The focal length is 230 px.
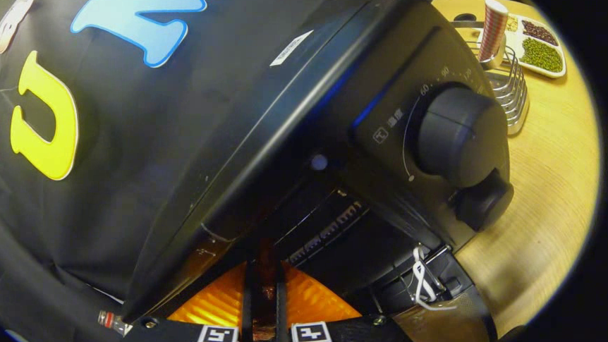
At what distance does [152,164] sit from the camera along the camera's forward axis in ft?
1.223

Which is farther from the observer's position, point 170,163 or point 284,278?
point 170,163

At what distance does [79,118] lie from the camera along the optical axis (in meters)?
0.275

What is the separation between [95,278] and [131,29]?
86.1 cm

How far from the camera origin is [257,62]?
332mm

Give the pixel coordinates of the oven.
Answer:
(370, 142)

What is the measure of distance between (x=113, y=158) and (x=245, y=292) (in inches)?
17.57

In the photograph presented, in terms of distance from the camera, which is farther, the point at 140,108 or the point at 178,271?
the point at 140,108

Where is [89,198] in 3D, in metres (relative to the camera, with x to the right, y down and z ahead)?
(-0.513, 0.081, 0.363)

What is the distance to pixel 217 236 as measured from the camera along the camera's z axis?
0.199ft

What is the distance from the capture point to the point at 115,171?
0.356 metres

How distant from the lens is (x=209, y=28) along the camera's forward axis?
0.283 meters

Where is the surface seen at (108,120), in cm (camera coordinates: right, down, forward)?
(-36.7, -11.2, 30.4)

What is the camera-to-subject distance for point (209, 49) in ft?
0.993

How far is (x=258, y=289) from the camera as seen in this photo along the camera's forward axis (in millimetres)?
102

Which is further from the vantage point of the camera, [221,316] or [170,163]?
[170,163]

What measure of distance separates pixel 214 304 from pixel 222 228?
5.7 centimetres

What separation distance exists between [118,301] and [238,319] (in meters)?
0.913
